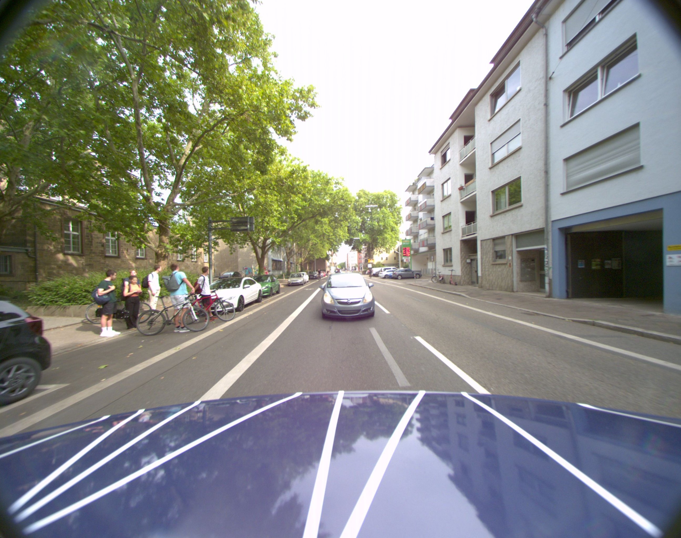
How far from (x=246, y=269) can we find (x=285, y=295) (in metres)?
33.1

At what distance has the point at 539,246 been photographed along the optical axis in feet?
36.6

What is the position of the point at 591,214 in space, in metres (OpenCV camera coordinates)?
(9.05, -2.06, 8.67)

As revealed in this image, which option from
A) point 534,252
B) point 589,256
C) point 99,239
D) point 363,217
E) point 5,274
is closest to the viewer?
point 589,256

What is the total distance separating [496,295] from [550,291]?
9.35 ft

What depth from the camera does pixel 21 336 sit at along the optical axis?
326cm

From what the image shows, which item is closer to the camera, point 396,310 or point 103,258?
point 396,310

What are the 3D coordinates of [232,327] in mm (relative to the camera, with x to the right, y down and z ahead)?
(-3452, 1768, 7519)

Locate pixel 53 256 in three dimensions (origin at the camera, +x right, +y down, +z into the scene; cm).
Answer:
(-2392, -124, 1986)

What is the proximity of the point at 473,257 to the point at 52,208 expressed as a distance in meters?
34.0

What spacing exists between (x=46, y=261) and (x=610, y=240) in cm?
3625

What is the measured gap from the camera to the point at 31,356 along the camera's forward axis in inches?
131

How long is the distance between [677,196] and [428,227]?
1164 inches

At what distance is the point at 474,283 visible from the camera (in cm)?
1783

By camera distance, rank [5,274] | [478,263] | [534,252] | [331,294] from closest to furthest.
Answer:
[331,294] < [534,252] < [478,263] < [5,274]

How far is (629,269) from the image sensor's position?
10.3 m

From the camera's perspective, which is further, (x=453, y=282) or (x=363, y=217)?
(x=363, y=217)

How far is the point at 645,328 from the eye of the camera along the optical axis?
5986mm

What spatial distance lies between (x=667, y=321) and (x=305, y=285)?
24837 millimetres

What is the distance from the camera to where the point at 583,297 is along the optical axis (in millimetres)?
10052

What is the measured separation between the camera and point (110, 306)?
652cm

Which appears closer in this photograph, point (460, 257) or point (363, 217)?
point (460, 257)

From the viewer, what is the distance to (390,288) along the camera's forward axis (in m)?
19.7
